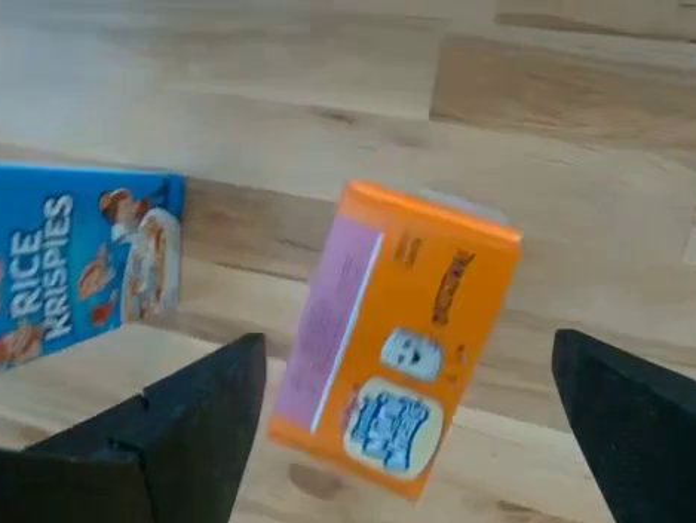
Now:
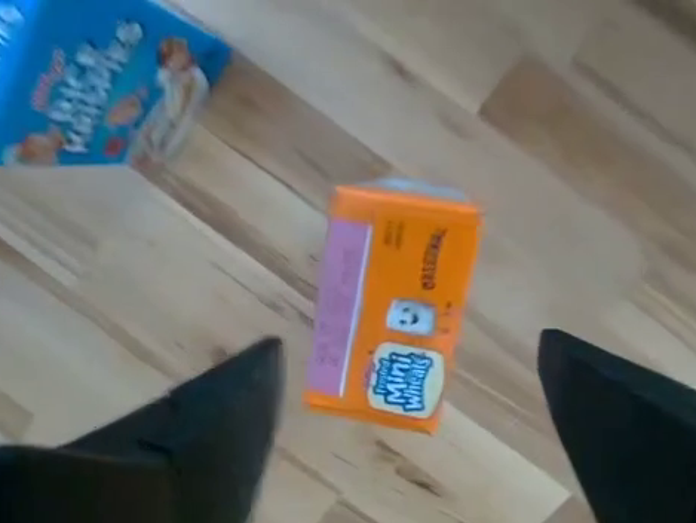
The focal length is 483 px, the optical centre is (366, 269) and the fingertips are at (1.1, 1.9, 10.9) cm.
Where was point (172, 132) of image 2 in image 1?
[161, 277]
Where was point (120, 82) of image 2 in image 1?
[74, 253]
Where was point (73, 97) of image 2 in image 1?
[27, 287]
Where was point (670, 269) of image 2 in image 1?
out of view
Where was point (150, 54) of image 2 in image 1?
[95, 216]
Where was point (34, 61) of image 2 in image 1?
out of view
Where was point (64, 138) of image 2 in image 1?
[40, 328]
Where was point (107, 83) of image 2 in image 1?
[59, 260]
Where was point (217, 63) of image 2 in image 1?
[173, 195]
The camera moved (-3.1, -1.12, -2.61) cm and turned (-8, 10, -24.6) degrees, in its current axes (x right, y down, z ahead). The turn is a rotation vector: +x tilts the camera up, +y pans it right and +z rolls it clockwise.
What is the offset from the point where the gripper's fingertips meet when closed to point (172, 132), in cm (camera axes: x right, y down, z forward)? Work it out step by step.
Same point in image 1: (161, 277)
Lens distortion: small
Corrected for the turn = (161, 277) rotated by (8, -10, 24.6) degrees = (82, 93)
Disparity in x = 82 − 172 = -90 px
Pixels from centre = 82 − 366 = -284 px
Depth = (focal length × move right − pixels from centre × move ahead) ÷ disparity = (483 × (-3.1) − (-284) × (-2.61)) ÷ (-90) = (-1497.3 − 741.24) ÷ (-90) = -2238.54 ÷ (-90) = 24.9 cm
Right of the camera = (x − centre x) × depth ÷ focal length = (172 − 366) × 24.9 ÷ 483 = -10.0 cm
Down from the camera = (y − centre y) × depth ÷ focal length = (132 − 269) × 24.9 ÷ 483 = -7.1 cm
Offset = (right, down, depth) − fingertips = (-10.0, -7.1, 24.9) − (1.1, 1.9, 10.9) = (-11.1, -9.0, 14.0) cm
If I closed now, would that point be between the fingertips? no
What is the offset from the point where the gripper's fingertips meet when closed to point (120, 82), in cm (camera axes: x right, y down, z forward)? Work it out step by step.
Same point in image 1: (74, 253)
Lens distortion: small
Corrected for the turn = (74, 253) rotated by (8, -10, 24.6) degrees = (-11, 18)
Disparity in x = -11 − 120 = -131 px
Pixels from centre = -11 − 366 = -377 px
Depth = (focal length × move right − pixels from centre × move ahead) ÷ disparity = (483 × (-3.1) − (-377) × (-2.61)) ÷ (-131) = (-1497.3 − 983.97) ÷ (-131) = -2481.27 ÷ (-131) = 18.9 cm
Right of the camera = (x − centre x) × depth ÷ focal length = (120 − 366) × 18.9 ÷ 483 = -9.6 cm
Down from the camera = (y − centre y) × depth ÷ focal length = (82 − 269) × 18.9 ÷ 483 = -7.3 cm
Offset = (right, down, depth) − fingertips = (-9.6, -7.3, 18.9) − (1.1, 1.9, 10.9) = (-10.7, -9.2, 8.0) cm
If I closed now, would that point be between the fingertips? no
